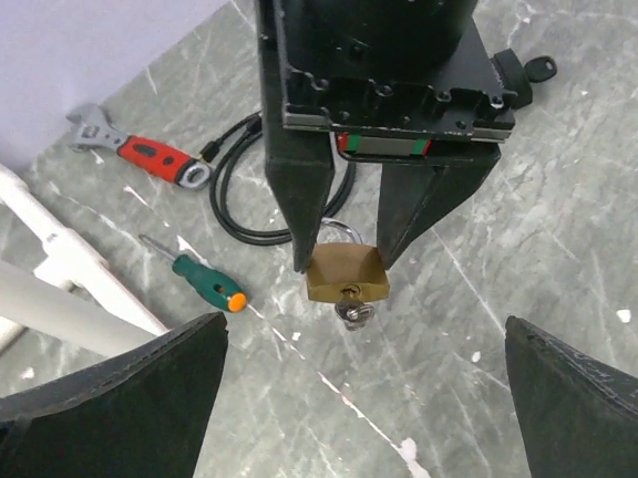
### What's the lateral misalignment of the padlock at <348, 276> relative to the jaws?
About 0.010 meters to the left.

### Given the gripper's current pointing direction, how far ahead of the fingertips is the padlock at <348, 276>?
0.051 meters from the fingertips.

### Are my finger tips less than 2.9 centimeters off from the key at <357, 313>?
No

